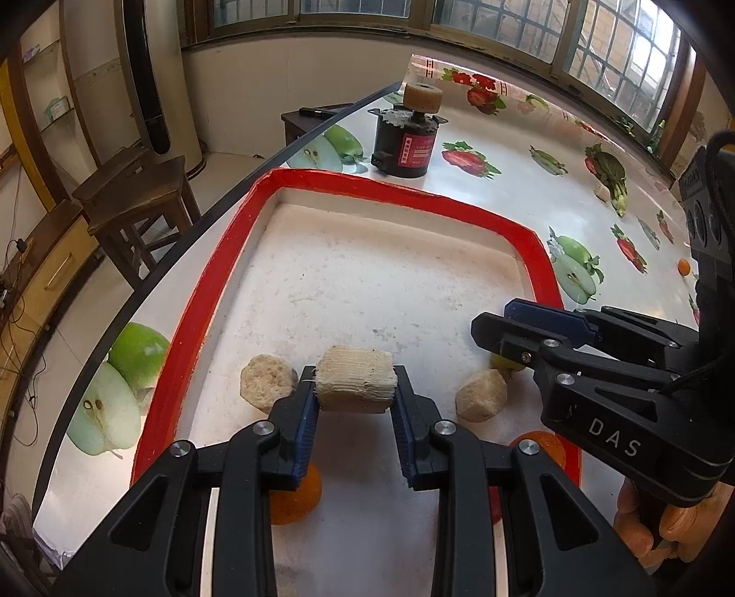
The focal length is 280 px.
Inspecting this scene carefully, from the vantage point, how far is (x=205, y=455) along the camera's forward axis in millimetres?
69

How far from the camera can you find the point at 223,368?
0.14 meters

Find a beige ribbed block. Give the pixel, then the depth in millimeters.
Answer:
[356, 381], 104 millimeters

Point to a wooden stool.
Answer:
[137,193]

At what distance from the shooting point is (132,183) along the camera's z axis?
734 millimetres

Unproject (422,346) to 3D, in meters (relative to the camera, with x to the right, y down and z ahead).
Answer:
(0.038, 0.025, 0.152)

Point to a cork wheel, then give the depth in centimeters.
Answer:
(422, 98), 19.1 centimeters

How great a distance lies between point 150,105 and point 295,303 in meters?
1.74

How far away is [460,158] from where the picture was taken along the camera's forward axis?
0.959 ft

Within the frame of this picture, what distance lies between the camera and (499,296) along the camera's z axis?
17.8cm

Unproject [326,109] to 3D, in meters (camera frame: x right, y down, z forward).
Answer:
(-0.111, -0.805, 0.986)

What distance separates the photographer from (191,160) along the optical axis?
4.845ft

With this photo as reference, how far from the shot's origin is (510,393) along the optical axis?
0.467 ft

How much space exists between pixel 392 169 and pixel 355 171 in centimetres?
3.6

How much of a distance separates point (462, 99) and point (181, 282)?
0.53 metres

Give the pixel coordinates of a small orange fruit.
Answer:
(683, 266)

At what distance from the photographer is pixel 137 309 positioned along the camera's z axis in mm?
134

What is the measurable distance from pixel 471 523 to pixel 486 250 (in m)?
0.19

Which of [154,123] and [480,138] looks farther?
[154,123]
